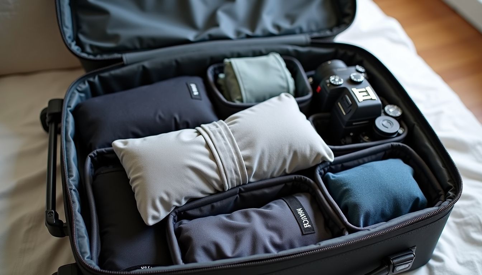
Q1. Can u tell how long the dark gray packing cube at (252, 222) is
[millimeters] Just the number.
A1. 198

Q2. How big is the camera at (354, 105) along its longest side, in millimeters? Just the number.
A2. 136

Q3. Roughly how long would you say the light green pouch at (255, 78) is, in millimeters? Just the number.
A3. 104

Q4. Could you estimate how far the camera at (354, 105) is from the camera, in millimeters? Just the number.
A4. 800

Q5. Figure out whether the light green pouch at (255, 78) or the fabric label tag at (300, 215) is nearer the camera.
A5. fabric label tag

